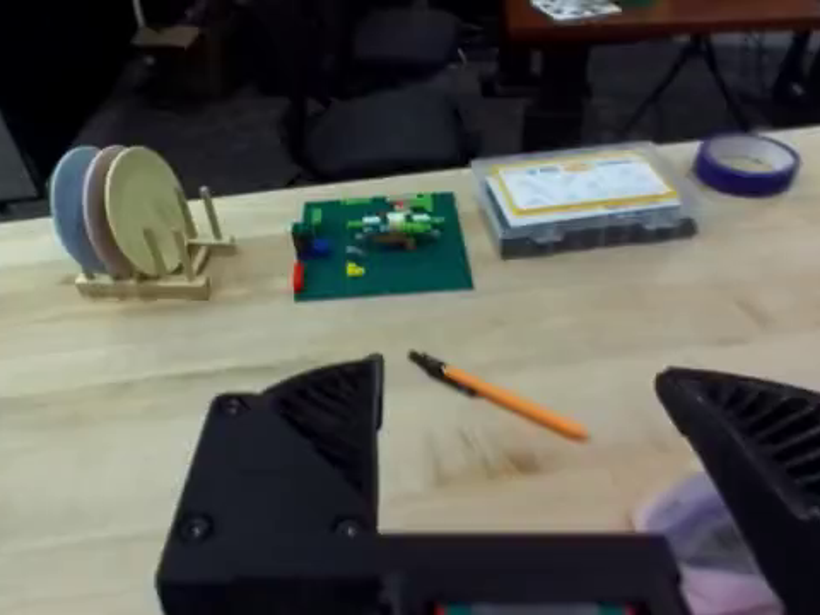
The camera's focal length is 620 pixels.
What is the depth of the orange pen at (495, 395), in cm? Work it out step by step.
Real span ≈ 13.6 cm
Edge pixels: (409, 357), (586, 435)
Apparent span = √((586 − 409)² + (435 − 357)²) = 193 px
Distance from the camera = focal length × real span / apparent span = 620 × 13.6 / 193 = 43.7 cm
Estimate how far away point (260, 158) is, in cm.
211.5
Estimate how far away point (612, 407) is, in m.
0.428
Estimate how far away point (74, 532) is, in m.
0.392
